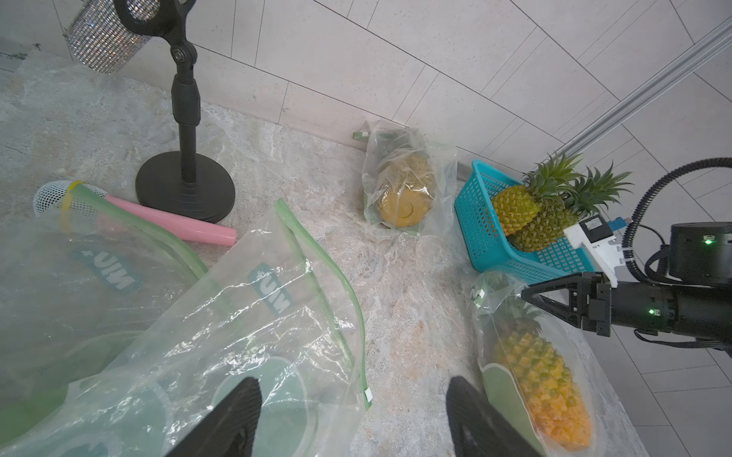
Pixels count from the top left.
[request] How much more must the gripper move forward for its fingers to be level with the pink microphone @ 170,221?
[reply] 206mm
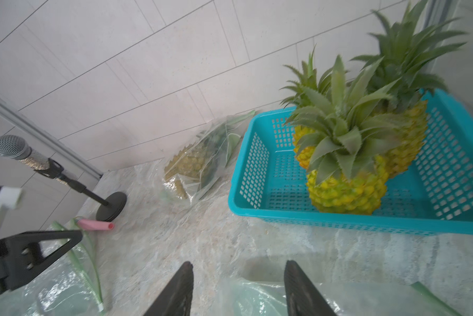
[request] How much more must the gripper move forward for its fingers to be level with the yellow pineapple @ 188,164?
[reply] 323mm
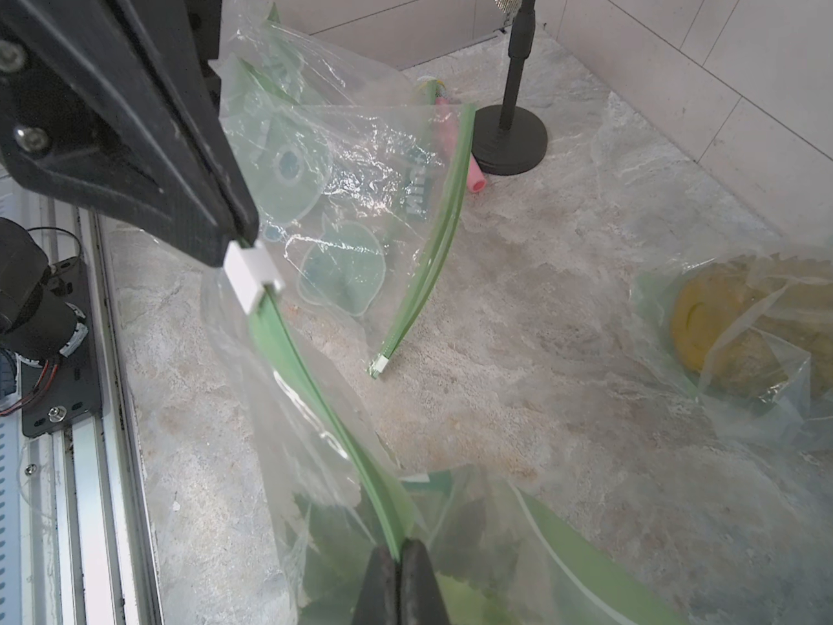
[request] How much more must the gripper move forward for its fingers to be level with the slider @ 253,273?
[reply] 37mm
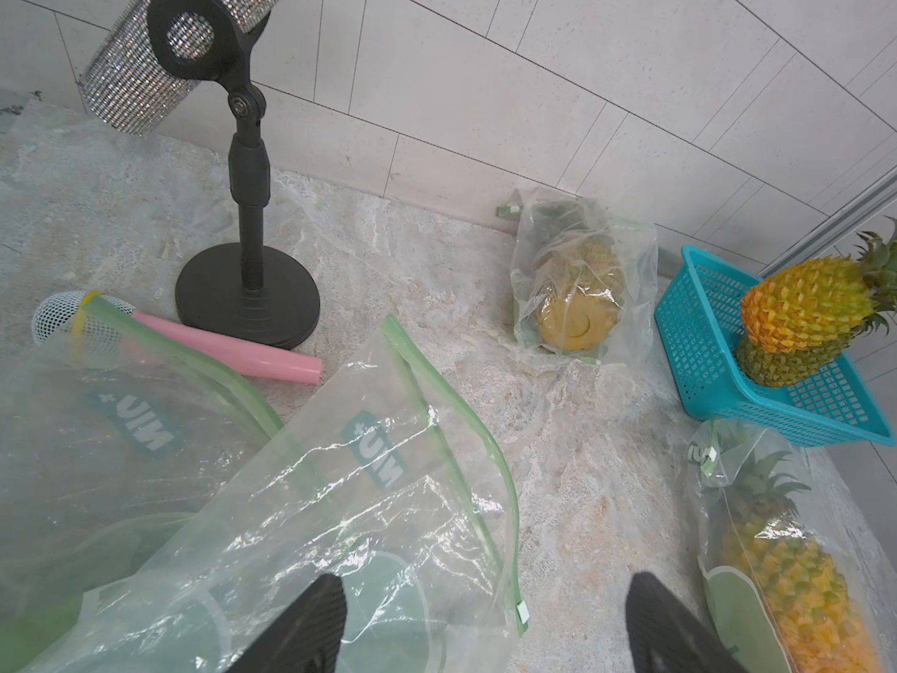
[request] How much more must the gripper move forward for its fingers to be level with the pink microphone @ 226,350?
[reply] 209mm
